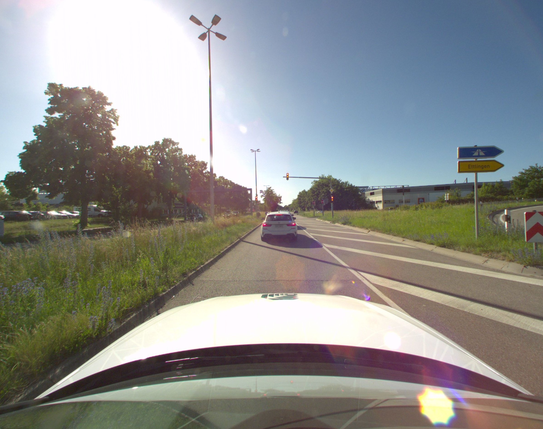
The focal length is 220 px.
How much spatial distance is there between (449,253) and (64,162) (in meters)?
31.6

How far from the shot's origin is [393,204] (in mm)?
77574

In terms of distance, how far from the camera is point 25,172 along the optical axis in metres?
23.2

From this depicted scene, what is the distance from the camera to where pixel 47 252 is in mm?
4405

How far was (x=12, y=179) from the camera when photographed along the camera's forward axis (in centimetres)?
2174

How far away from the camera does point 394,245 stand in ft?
29.2

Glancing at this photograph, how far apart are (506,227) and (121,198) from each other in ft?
130

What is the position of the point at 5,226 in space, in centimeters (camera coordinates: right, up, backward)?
(-2139, -96, -1828)

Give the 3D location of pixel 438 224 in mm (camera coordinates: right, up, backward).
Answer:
(10103, -590, -13143)

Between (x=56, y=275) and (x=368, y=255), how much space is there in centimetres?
768

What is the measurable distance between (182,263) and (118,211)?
44.9 meters

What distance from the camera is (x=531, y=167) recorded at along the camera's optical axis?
163ft

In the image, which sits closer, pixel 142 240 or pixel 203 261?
pixel 203 261

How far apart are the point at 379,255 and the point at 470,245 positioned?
2932 mm

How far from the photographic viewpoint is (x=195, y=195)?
55.0 meters

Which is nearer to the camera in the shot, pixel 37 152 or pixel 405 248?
pixel 405 248

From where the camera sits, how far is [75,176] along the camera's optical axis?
24.8m

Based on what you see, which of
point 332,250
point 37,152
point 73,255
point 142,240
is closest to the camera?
point 73,255

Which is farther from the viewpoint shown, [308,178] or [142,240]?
[308,178]

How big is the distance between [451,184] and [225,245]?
84.5 metres

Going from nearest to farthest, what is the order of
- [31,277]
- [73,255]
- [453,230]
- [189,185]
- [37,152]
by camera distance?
[31,277], [73,255], [453,230], [37,152], [189,185]

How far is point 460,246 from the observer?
7190 millimetres

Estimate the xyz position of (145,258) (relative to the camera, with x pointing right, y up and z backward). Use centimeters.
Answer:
(-290, -101, -518)
